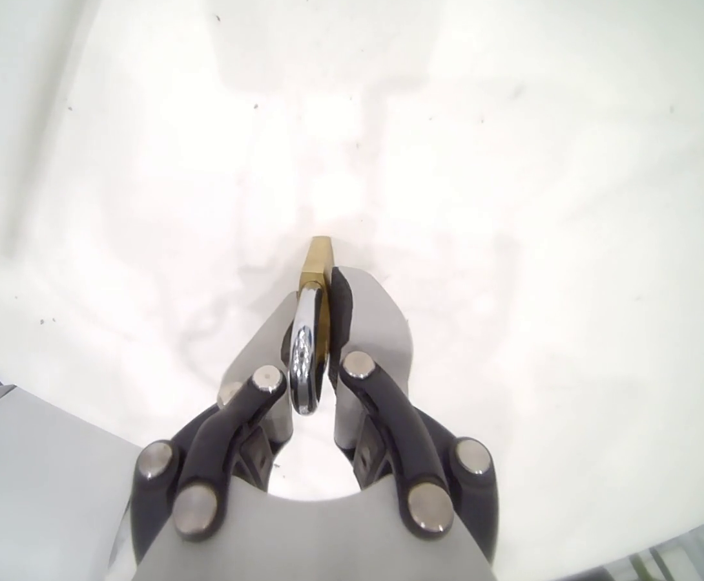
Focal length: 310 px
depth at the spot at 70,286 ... 13.6 cm
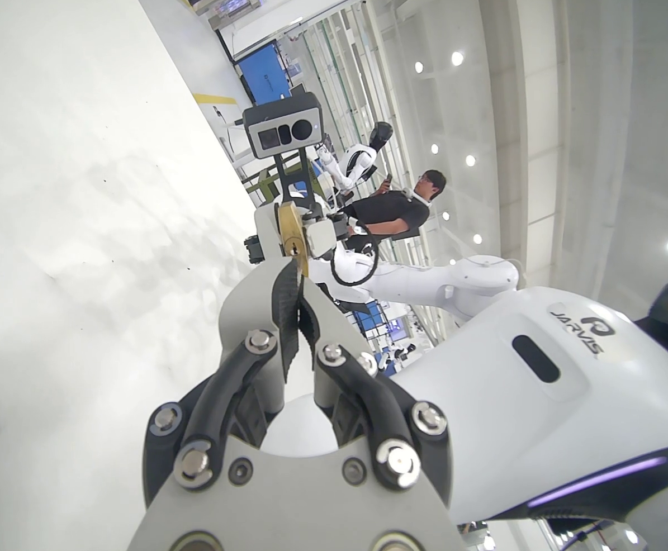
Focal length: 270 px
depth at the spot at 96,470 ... 13.0 cm
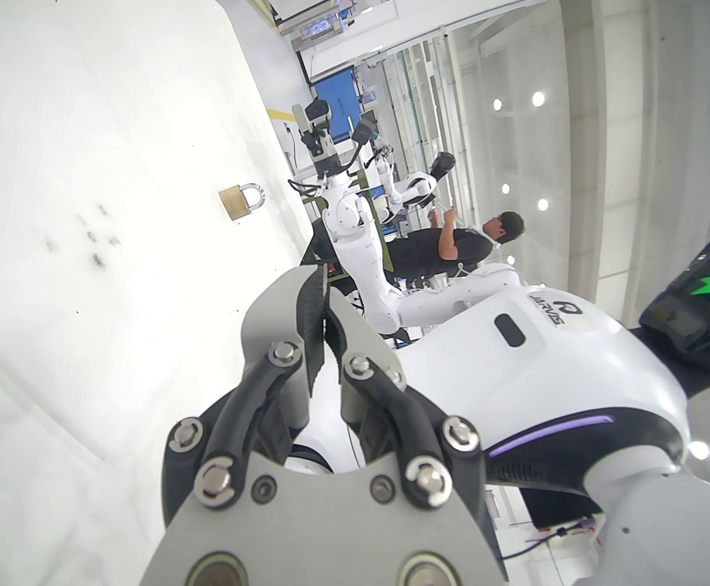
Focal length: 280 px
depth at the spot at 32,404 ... 13.2 cm
